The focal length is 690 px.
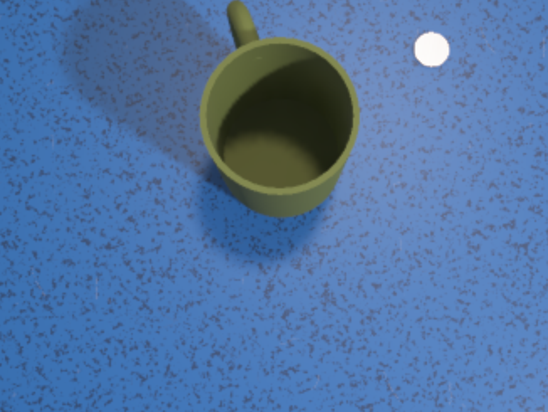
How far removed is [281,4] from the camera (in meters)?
0.426

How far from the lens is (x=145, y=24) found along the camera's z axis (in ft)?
1.397

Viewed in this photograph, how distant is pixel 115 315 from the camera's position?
40.4cm

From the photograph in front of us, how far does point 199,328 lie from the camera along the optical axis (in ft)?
1.319

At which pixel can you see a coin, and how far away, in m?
(431, 49), 0.419 m

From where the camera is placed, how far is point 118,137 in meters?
0.417

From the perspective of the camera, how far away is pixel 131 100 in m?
0.420

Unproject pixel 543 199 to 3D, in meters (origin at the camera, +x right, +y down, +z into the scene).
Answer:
(0.160, -0.004, 0.408)

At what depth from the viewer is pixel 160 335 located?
40.2 centimetres

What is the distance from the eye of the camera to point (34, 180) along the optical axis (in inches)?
16.33

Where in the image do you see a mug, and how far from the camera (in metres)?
(278, 120), 0.413 metres

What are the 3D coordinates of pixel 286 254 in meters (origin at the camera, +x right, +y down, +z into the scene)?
(0.007, 0.029, 0.407)
